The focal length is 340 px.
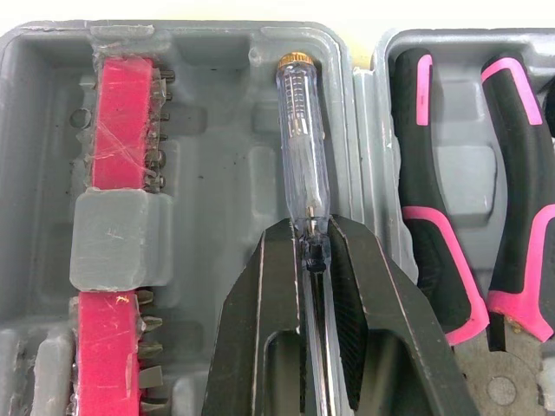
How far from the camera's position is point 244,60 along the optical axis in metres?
0.11

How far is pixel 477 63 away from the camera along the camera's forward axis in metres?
0.12

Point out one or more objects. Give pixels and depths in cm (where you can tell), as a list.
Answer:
- clear-handled tester screwdriver [302,130]
- red bit strip [117,120]: 9.9 cm

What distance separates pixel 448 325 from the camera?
95 mm

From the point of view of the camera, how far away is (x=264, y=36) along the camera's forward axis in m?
0.10

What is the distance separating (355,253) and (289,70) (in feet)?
0.20

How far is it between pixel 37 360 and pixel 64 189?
0.05 metres

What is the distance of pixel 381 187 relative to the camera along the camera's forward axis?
10.1cm

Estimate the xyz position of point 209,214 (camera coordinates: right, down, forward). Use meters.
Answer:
(-0.023, 0.002, 0.114)

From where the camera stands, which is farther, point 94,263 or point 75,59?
point 75,59

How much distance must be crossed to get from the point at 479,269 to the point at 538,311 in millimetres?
21

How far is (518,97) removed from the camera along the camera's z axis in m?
0.11

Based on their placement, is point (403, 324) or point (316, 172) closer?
point (403, 324)

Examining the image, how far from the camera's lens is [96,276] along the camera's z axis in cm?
8.9

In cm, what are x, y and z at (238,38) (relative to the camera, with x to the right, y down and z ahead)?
(-1.2, -5.3, 10.3)

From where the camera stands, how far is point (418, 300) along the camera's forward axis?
0.06 metres

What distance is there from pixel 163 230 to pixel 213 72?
0.06 metres
